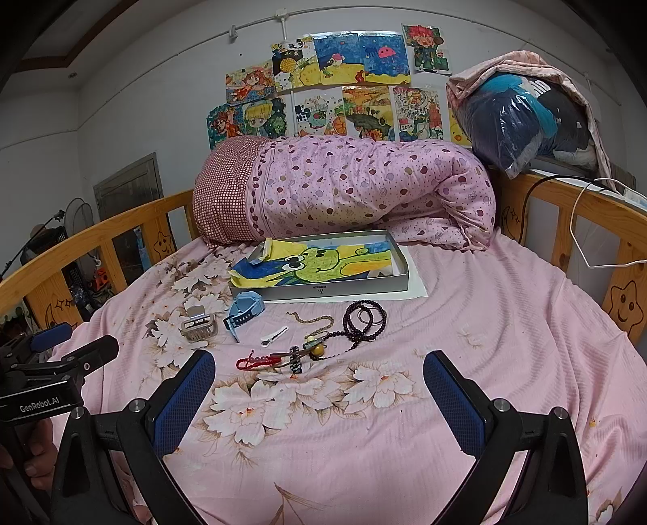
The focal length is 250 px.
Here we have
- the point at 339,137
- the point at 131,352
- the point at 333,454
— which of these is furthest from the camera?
the point at 339,137

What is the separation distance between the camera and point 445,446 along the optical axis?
0.583 feet

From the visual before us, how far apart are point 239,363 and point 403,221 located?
0.557 metres

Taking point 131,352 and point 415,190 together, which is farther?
point 415,190

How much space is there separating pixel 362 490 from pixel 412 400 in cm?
11.5

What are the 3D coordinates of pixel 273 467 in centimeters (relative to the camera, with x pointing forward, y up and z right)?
(18.7, -17.9, -4.3)

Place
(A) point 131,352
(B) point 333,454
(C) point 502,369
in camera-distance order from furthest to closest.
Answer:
(A) point 131,352 > (C) point 502,369 > (B) point 333,454

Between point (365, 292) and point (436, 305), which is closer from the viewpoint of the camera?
point (436, 305)

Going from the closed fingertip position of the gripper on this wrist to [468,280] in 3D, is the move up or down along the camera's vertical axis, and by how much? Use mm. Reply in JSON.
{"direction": "up", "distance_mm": 37}

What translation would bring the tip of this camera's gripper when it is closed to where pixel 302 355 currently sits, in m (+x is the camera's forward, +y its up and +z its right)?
(0.207, -0.067, -0.024)

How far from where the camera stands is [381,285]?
0.444 metres

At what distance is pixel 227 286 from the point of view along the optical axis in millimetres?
520

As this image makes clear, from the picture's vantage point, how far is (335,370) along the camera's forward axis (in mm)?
301

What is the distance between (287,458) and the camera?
0.643 feet

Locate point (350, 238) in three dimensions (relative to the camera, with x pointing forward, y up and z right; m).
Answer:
(0.662, 0.117, 0.086)

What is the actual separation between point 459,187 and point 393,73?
100.9cm

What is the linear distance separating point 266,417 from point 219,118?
1.565 m

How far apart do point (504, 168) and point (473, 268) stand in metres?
0.288

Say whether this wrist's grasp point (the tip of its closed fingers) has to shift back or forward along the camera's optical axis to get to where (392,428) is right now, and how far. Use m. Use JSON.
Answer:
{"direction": "forward", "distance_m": 0.083}

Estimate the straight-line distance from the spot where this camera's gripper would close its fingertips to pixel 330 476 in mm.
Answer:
149

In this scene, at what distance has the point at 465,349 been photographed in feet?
0.922

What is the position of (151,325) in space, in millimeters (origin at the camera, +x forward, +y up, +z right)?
(422, -90, -343)

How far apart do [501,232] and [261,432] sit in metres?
0.778

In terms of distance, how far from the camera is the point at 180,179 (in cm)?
137.4

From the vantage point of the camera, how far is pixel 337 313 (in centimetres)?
41.9

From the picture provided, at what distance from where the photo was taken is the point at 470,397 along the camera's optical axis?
0.068 meters

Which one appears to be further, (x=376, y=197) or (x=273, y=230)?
(x=273, y=230)
